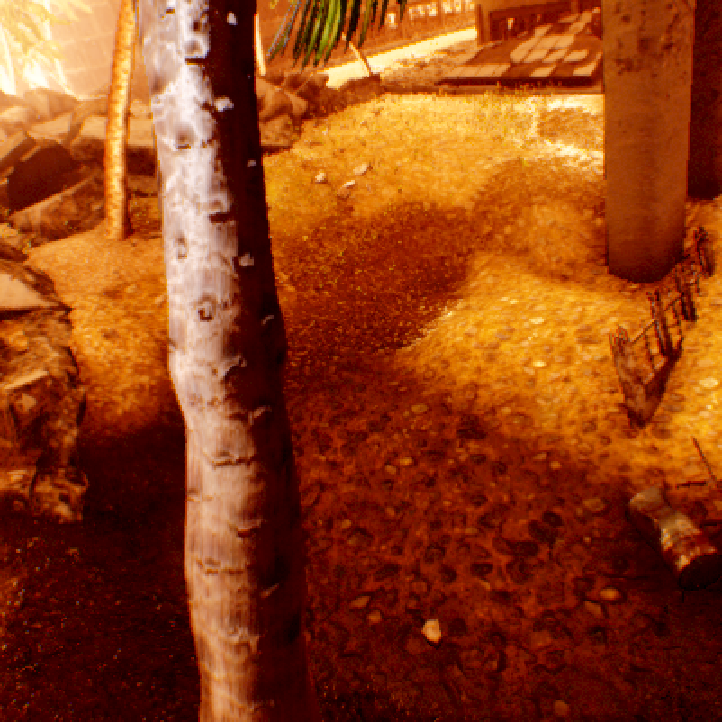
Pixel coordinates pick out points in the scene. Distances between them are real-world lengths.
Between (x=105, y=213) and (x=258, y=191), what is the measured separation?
1348 centimetres

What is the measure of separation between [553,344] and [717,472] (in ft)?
12.5

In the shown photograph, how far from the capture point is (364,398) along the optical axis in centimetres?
1070

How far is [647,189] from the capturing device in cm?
1052

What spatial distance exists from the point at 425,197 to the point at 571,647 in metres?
11.1

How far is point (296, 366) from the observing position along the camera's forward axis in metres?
11.4

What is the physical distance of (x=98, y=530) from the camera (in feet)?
26.1

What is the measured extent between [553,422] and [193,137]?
28.4 feet

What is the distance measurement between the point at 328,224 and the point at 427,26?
4381cm

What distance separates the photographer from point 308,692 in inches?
82.6

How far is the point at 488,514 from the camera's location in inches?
308

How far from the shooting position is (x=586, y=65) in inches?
783

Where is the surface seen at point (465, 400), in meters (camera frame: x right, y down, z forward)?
(1.84, 0.63, 10.09)

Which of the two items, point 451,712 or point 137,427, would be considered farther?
point 137,427

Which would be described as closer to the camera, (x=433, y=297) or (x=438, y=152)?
(x=433, y=297)

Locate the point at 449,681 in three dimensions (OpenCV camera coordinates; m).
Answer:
(0.88, 3.06, 6.02)

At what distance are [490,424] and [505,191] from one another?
7429 mm

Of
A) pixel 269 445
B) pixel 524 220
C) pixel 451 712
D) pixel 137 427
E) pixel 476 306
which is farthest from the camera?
pixel 524 220

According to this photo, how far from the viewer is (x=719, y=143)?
11.7m

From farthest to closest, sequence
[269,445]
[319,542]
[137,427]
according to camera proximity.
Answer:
[137,427], [319,542], [269,445]

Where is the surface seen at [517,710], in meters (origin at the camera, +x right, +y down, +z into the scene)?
(1.45, 3.14, 5.65)

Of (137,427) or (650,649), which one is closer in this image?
(650,649)

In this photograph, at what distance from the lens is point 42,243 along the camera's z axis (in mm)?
12835
